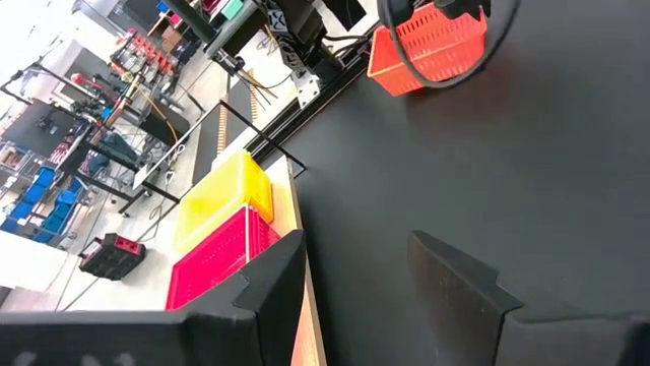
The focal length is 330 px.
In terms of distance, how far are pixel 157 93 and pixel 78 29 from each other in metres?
1.041

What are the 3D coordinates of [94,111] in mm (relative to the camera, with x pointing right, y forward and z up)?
(-2738, 3828, 878)

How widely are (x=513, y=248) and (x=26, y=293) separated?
5939mm

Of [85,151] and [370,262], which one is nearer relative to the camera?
[370,262]

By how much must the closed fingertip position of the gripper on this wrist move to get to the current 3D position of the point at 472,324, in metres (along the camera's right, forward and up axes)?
(0.020, -0.042, -0.010)

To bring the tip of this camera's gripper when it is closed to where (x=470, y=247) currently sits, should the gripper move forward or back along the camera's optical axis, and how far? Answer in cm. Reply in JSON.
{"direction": "forward", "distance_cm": 20.1}

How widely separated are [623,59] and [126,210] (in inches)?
195.92

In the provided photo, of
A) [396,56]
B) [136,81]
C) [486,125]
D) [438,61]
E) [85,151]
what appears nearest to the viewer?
[486,125]

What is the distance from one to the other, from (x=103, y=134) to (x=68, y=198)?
1.579 meters

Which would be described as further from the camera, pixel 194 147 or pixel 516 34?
pixel 194 147

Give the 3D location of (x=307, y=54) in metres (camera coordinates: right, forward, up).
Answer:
(-0.036, 0.577, 0.231)

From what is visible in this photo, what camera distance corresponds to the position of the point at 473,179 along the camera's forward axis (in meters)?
0.344

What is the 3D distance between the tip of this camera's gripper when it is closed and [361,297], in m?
0.273

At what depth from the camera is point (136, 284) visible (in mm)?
3034

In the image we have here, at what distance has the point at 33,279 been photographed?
4287 mm

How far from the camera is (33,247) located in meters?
4.311

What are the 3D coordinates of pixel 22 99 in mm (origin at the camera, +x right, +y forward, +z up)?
(-3359, 3587, 957)

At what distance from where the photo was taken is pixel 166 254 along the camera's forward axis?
2927 millimetres

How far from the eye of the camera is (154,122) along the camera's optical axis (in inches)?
160.87

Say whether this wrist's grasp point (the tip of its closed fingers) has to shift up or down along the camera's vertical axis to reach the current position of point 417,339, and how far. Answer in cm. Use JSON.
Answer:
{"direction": "down", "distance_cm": 12.1}

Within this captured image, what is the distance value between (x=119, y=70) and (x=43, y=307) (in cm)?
329.3

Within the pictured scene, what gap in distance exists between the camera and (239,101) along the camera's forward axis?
336.4cm

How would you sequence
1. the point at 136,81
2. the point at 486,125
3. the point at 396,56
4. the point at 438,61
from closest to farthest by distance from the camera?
the point at 486,125 → the point at 438,61 → the point at 396,56 → the point at 136,81

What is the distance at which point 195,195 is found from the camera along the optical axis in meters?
0.527

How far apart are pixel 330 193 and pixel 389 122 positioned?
0.439 feet

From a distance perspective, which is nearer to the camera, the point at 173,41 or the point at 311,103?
the point at 311,103

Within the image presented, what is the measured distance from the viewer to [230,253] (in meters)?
0.437
